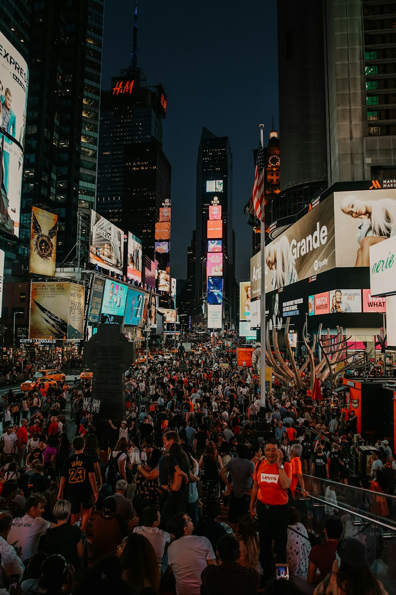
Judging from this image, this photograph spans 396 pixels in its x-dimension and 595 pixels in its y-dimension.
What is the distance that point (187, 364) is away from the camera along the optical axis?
34.0 meters

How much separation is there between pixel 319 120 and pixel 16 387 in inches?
2751

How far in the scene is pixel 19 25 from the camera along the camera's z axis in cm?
7719

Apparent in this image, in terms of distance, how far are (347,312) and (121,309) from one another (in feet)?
116

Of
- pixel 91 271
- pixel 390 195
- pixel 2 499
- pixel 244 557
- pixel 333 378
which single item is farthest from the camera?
pixel 91 271

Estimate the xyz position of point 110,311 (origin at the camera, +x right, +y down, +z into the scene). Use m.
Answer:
(-12.98, 2.09, 55.91)

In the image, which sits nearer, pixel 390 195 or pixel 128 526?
pixel 128 526

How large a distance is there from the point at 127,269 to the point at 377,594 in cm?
6482

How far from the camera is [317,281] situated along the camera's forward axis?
140 ft

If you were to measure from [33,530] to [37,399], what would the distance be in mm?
13201

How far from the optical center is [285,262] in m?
54.5

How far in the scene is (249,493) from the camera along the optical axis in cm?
592

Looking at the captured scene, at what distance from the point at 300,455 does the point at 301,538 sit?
8.75ft

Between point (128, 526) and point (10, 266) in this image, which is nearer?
point (128, 526)

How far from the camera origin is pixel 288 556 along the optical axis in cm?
461

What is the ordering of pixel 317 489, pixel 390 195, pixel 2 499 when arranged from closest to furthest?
pixel 2 499 → pixel 317 489 → pixel 390 195

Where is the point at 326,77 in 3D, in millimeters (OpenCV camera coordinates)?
(21757, -37178, 63688)

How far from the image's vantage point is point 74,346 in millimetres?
55969

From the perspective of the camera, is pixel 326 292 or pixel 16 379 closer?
pixel 16 379

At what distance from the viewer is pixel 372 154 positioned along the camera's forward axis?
5241cm

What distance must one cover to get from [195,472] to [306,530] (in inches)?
71.4

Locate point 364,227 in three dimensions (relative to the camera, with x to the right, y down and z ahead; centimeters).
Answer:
(1679, -709, 3794)

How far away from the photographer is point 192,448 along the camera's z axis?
862 centimetres
